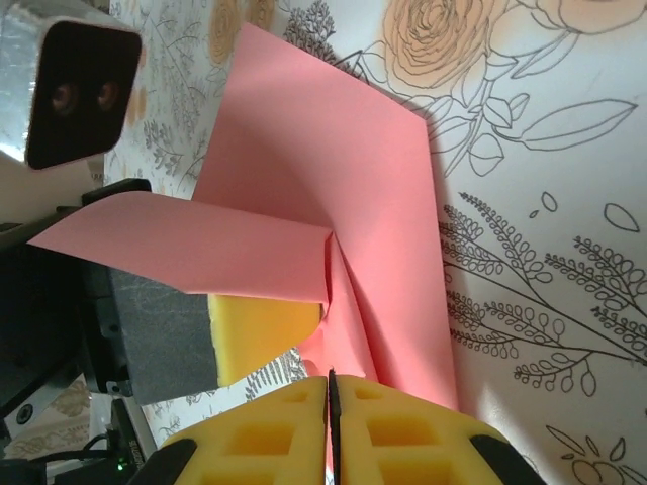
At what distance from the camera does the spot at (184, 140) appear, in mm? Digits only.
261
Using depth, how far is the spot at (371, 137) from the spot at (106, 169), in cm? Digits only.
48
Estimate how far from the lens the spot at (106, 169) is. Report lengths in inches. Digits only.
20
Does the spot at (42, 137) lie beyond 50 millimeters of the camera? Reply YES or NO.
YES
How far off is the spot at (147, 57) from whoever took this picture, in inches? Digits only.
13
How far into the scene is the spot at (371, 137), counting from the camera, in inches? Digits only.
5
